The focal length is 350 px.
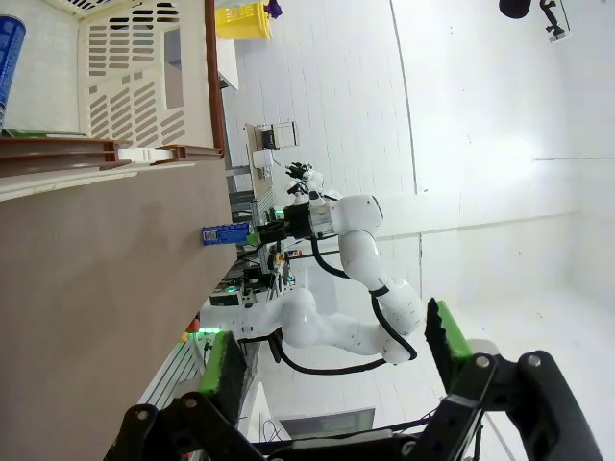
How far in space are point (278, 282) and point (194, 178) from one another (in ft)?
7.070

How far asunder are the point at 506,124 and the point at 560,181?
1.207 metres

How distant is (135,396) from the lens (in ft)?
1.479

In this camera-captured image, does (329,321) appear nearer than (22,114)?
No

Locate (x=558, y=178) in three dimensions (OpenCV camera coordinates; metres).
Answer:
(3.547, -0.823, 3.991)

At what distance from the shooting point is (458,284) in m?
4.608

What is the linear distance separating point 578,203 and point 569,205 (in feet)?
0.491

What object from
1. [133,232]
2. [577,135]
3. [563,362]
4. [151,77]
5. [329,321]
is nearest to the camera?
[151,77]

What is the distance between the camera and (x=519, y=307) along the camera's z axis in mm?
4305

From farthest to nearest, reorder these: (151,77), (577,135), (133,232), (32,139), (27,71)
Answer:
(577,135)
(133,232)
(151,77)
(27,71)
(32,139)

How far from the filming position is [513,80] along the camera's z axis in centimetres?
368.1

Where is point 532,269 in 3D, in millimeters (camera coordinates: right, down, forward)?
(3349, 492, 4434)

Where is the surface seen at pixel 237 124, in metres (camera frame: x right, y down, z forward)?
(-0.887, -1.421, 4.215)

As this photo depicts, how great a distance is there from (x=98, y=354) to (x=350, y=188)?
13.442 feet

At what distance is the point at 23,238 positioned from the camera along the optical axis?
0.278 m

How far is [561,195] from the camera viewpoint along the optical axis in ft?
13.296

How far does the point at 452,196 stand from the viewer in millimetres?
4246

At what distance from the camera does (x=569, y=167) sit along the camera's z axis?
3.918 metres

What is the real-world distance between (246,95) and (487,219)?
11.655 ft

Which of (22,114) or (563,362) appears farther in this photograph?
(563,362)

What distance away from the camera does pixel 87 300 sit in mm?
386

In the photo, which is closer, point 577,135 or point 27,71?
point 27,71

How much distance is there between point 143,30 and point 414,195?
166.96 inches
